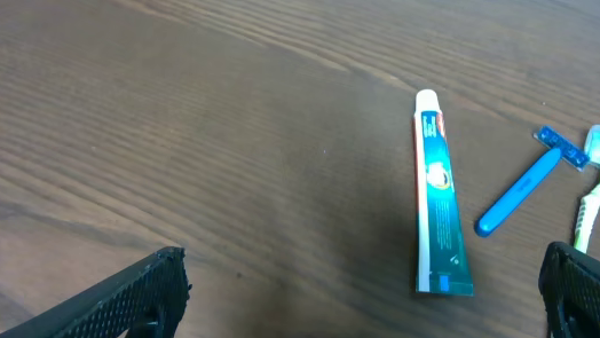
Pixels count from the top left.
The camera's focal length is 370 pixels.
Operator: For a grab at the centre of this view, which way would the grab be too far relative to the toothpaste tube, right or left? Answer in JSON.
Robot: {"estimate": "left"}
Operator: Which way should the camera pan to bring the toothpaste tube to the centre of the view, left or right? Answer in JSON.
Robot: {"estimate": "right"}
